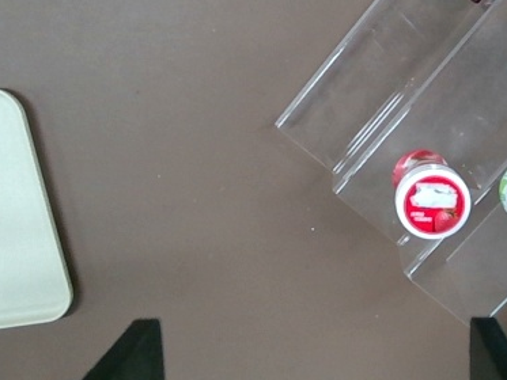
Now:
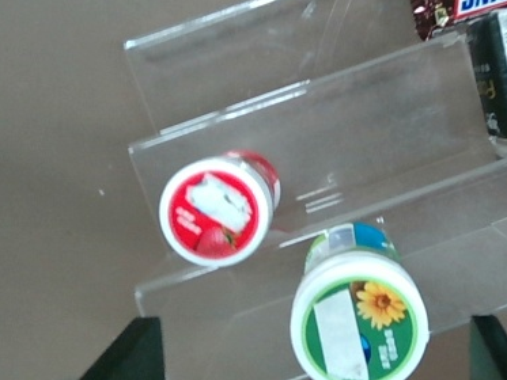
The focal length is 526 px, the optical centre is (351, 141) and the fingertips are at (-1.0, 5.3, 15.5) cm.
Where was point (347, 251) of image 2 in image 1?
out of view
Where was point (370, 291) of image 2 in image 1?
out of view
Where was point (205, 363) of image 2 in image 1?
[468, 292]
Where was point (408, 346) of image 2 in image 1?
out of view
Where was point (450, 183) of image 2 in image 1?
out of view
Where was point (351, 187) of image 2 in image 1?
[492, 137]
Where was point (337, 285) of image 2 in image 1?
out of view
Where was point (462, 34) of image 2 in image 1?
out of view
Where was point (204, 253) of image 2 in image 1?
[441, 230]
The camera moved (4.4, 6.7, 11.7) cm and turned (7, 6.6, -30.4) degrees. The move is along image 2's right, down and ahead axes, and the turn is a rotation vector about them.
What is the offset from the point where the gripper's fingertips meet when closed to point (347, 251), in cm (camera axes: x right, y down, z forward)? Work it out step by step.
In image 1: out of view, so can't triangulate
Estimated depth: about 21.9 cm
Right of the camera = (x - centre x) * depth / focal length = (347 - 351) * 21.9 / 526 = -0.2 cm
Down from the camera = (y - centre y) * depth / focal length = (251 - 141) * 21.9 / 526 = 4.6 cm
Offset = (right, down, depth) - fingertips = (-0.2, 4.6, 21.9) - (-1.0, 5.3, 15.5) = (0.8, -0.7, 6.4) cm
Is that point where the fingertips would close? no
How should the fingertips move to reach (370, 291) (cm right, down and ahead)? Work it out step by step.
In image 1: out of view, so can't triangulate
Estimated depth: about 20.1 cm
Right of the camera = (x - centre x) * depth / focal length = (370 - 351) * 20.1 / 526 = 0.7 cm
Down from the camera = (y - centre y) * depth / focal length = (291 - 141) * 20.1 / 526 = 5.7 cm
Offset = (right, down, depth) - fingertips = (0.7, 5.7, 20.1) - (-1.0, 5.3, 15.5) = (1.7, 0.4, 4.6) cm
Is that point where the fingertips would close? no
